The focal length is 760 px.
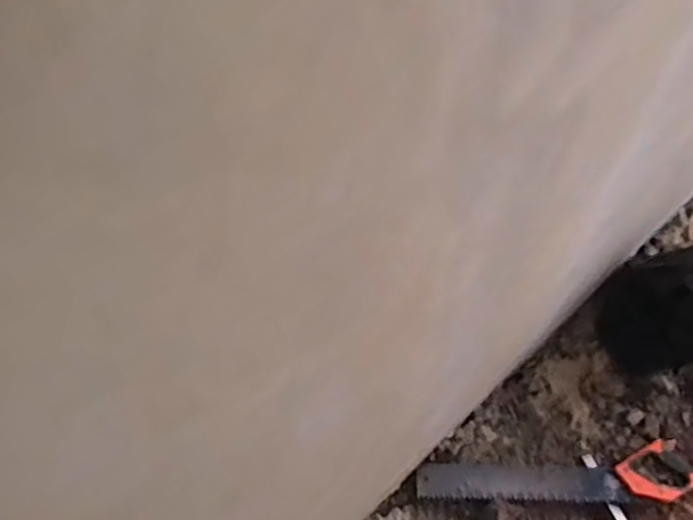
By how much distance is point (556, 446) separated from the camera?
1.505 m

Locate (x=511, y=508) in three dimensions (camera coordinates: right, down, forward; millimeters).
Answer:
(321, 485, 1423)

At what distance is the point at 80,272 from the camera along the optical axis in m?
0.348

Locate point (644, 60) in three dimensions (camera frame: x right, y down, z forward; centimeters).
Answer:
(31.0, -20.1, 84.4)

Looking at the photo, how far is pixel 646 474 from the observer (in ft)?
4.798

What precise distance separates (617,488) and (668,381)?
288 mm

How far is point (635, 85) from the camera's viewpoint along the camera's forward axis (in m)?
0.893

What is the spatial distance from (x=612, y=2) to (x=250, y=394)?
434 millimetres

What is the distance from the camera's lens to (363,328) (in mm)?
684

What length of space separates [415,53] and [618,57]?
1.208 ft

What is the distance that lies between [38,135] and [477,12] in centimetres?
31.6

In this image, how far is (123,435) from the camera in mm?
508

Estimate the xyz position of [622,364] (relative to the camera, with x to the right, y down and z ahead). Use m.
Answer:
(0.581, 0.226, 1.594)

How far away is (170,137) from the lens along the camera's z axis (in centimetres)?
34.7

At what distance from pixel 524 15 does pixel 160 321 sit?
0.336m

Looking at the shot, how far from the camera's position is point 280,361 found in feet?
2.003

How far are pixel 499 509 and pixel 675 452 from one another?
1.278 ft

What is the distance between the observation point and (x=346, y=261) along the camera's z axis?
23.54 inches
